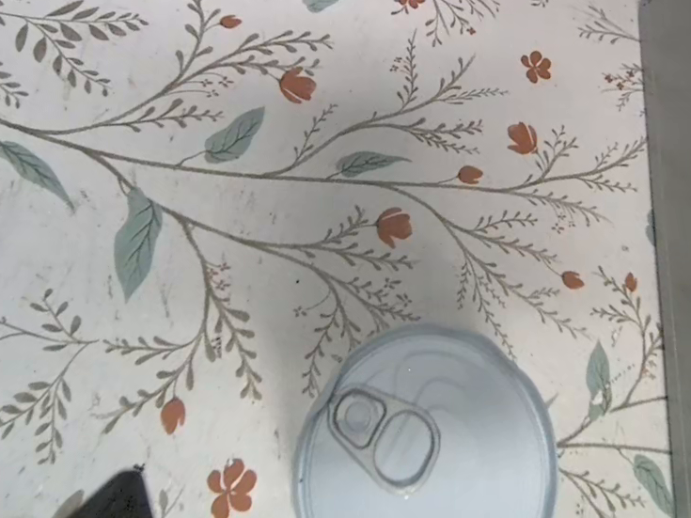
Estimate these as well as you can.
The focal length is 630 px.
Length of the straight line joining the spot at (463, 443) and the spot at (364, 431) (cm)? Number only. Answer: 2.8
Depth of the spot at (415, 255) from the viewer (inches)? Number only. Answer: 10.5
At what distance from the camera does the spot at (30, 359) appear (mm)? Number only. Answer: 249
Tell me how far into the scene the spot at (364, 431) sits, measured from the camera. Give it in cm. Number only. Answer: 18.8
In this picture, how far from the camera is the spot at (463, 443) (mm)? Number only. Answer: 189
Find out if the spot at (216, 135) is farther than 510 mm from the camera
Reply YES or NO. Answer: NO.
